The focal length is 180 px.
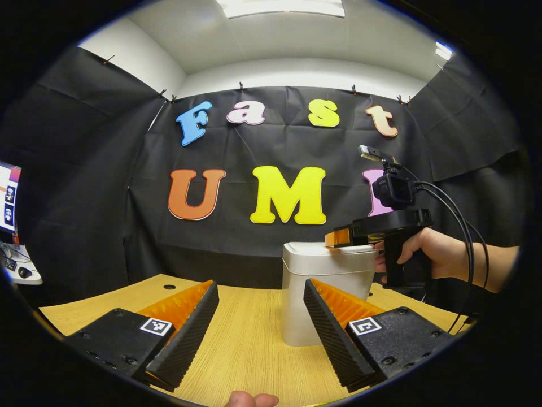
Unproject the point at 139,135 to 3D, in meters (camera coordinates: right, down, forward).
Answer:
(-0.736, -0.439, 0.750)

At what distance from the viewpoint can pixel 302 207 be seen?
0.767 metres

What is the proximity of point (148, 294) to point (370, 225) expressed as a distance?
684mm

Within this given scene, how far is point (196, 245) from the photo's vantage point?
73.3cm

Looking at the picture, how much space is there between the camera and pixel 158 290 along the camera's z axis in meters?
0.506

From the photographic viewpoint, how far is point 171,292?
514mm

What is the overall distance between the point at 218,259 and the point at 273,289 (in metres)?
0.277

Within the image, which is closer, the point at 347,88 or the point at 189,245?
the point at 189,245

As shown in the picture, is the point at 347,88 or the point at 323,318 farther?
the point at 347,88

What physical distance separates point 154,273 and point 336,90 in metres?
1.569

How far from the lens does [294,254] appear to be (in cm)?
31.9

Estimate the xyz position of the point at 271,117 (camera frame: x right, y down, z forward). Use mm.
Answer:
(8, -516, 863)

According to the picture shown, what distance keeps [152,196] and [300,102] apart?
97.8cm

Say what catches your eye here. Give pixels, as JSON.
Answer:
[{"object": "pale wooden desk", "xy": [244, 345]}]

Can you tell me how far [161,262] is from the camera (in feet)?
2.381

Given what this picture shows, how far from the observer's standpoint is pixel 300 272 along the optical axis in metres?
0.306

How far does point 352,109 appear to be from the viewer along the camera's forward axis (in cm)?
84.6

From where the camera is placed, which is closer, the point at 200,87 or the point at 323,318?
the point at 323,318
